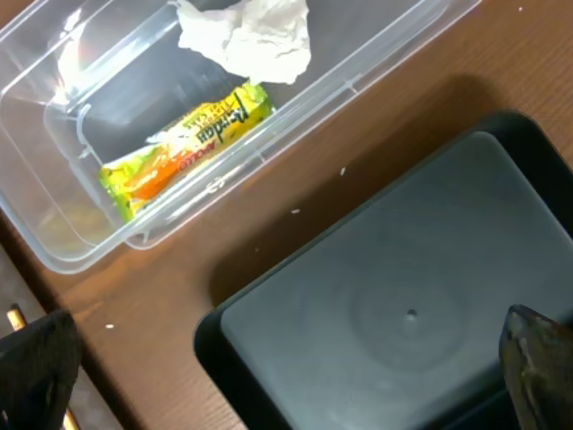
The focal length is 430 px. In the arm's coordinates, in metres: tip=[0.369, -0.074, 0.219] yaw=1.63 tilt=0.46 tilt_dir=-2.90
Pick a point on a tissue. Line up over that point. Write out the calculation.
Tissue: pixel (258, 19)
Where the gripper would land: (309, 243)
Gap right in the image ≈ -0.034 m
Gap up in the image ≈ 0.154 m
Image right, in the arm's axes = (cos(yaw), sin(yaw)) = (cos(1.63), sin(1.63)) = (-0.059, 0.998)
Image up, in the arm's axes = (-sin(yaw), cos(yaw)) = (-0.998, -0.059)
Move = gap right × image right + gap up × image up = -0.034 × (-0.059, 0.998) + 0.154 × (-0.998, -0.059) = (-0.152, -0.043) m
Target = tip + move = (0.369, -0.074) + (-0.152, -0.043) = (0.217, -0.117) m
Length of the move = √((-0.152)² + (-0.043)²) = 0.158 m
Lined up before the move (within 0.02 m)? 0.158 ≥ 0.02, so no
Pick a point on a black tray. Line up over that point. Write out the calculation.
Black tray: pixel (429, 285)
Where the gripper would land: (309, 243)
Gap right in the image ≈ 0.087 m
Gap up in the image ≈ -0.028 m
Image right, in the arm's axes = (cos(yaw), sin(yaw)) = (cos(1.63), sin(1.63)) = (-0.059, 0.998)
Image up, in the arm's axes = (-sin(yaw), cos(yaw)) = (-0.998, -0.059)
Move = gap right × image right + gap up × image up = 0.087 × (-0.059, 0.998) + (-0.028) × (-0.998, -0.059) = (0.023, 0.088) m
Target = tip + move = (0.369, -0.074) + (0.023, 0.088) = (0.392, 0.014) m
Length of the move = √(0.023² + 0.088²) = 0.091 m
Lined up before the move (within 0.02 m)? 0.091 ≥ 0.02, so no
